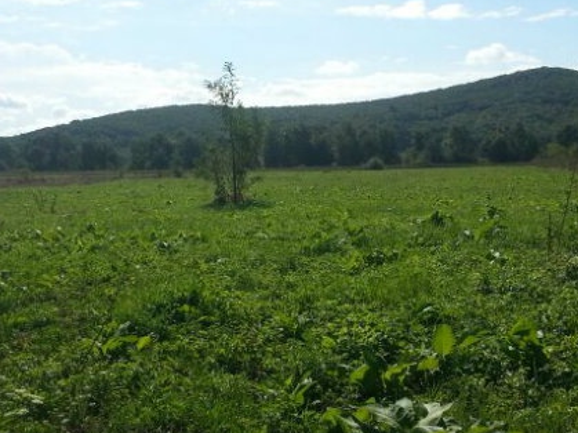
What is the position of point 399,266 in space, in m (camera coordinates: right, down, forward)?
(1.76, 0.83, 10.86)

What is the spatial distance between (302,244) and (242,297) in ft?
14.3

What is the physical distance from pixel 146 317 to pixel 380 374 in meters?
3.19

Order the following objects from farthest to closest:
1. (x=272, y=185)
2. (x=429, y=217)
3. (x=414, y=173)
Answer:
1. (x=414, y=173)
2. (x=272, y=185)
3. (x=429, y=217)

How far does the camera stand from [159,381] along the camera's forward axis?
6.12 m

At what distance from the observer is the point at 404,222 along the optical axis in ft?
53.7

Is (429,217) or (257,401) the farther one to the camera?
(429,217)

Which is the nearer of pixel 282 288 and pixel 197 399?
pixel 197 399

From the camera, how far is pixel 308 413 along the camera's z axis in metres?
5.42

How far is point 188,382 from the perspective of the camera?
239 inches

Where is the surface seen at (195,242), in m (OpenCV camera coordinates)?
(-2.09, 0.57, 14.62)

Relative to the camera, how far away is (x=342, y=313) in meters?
8.19

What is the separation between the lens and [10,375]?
6.43 metres

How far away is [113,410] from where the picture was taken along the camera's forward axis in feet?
18.3

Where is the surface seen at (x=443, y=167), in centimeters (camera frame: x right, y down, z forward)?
(1570, -488, 7049)

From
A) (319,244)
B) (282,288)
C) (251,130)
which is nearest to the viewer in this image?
(282,288)

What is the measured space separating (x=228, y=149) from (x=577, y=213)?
13149 mm

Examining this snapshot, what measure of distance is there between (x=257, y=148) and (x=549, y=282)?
17773 millimetres

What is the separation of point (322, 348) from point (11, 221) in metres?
16.3

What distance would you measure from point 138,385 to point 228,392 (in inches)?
36.5

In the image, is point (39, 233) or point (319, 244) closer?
point (319, 244)

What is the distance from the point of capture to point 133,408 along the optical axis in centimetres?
555

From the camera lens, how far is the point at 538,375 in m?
6.17
